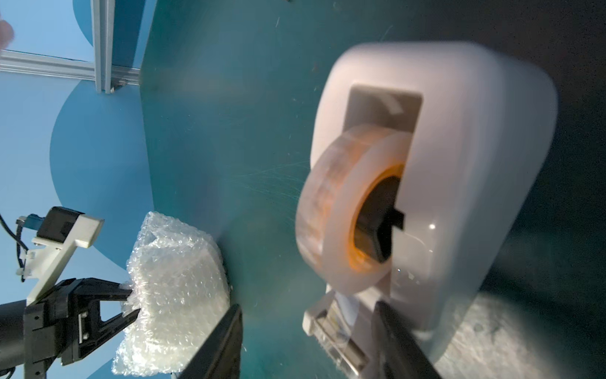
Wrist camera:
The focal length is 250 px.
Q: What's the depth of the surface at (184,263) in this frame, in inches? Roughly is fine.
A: I'd say 10 inches.
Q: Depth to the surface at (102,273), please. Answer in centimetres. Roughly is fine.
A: 66 centimetres from the camera.
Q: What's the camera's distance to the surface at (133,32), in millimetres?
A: 572 millimetres, roughly.
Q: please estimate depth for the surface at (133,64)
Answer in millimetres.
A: Approximately 685 millimetres.
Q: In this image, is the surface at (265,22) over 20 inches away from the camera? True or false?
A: false
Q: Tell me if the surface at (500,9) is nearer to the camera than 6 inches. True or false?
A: true
